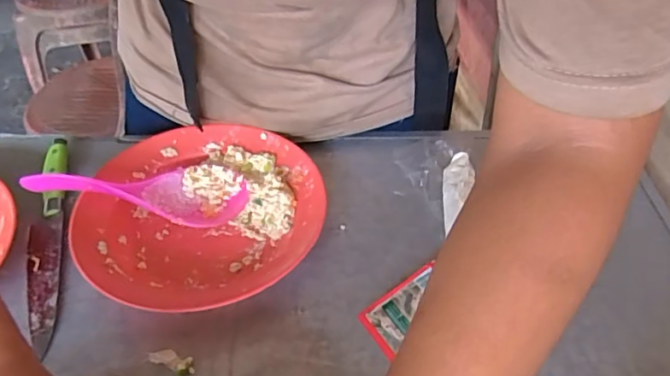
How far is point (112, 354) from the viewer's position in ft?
1.33

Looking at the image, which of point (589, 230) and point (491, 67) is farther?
point (491, 67)

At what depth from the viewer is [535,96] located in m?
0.26

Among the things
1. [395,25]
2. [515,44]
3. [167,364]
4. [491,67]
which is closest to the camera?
[515,44]

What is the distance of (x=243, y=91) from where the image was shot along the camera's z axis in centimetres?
51.9

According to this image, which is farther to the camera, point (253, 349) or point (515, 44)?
point (253, 349)

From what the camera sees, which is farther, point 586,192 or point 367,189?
point 367,189

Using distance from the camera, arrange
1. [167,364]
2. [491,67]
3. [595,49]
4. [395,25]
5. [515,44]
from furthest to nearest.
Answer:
[491,67]
[395,25]
[167,364]
[515,44]
[595,49]

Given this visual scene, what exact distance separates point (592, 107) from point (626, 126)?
0.064 feet

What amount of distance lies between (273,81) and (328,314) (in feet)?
0.76

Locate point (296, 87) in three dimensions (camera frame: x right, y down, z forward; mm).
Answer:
(-37, -97, 513)

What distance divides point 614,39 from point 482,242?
0.350ft

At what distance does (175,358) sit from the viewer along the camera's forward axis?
391 millimetres

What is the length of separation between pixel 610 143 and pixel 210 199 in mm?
347

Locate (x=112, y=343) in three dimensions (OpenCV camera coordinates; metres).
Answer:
(-0.172, 0.121, 0.411)

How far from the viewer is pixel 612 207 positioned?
25.1cm

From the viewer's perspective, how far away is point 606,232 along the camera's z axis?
251 mm

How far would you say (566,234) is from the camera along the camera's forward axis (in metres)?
0.24

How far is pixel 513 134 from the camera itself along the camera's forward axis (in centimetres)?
28.2

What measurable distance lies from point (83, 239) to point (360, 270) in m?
0.23

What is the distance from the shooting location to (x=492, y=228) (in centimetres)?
25.7

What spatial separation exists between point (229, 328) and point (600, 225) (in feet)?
0.94

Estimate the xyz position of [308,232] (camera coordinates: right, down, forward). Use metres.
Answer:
(-0.023, 0.038, 0.448)
